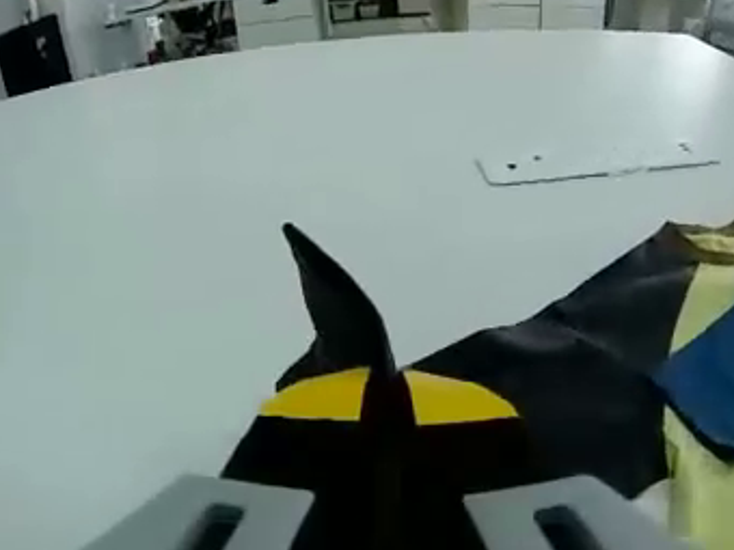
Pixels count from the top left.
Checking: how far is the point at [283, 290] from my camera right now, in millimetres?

336 millimetres

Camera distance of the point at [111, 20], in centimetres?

185.0 centimetres

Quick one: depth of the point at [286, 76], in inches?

28.8 inches

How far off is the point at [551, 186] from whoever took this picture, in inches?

15.9 inches

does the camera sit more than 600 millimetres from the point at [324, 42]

yes

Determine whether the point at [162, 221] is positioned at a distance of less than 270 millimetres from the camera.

no

